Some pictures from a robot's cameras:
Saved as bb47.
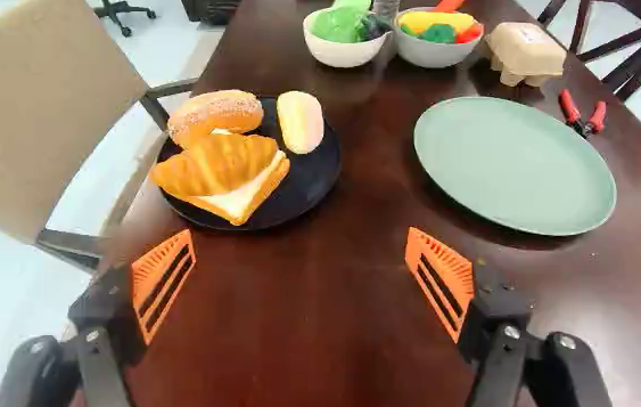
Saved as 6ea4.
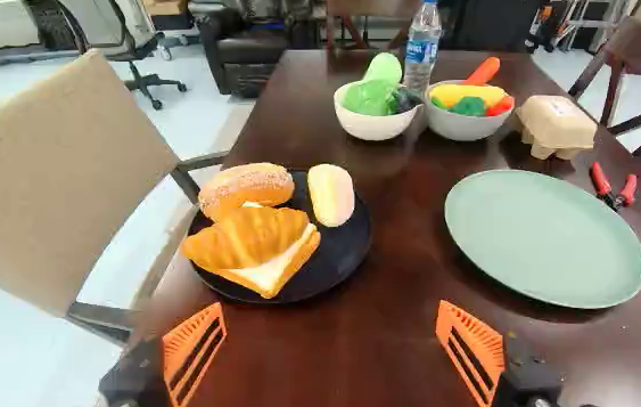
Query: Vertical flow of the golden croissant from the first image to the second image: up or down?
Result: down
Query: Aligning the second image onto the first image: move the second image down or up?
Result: up
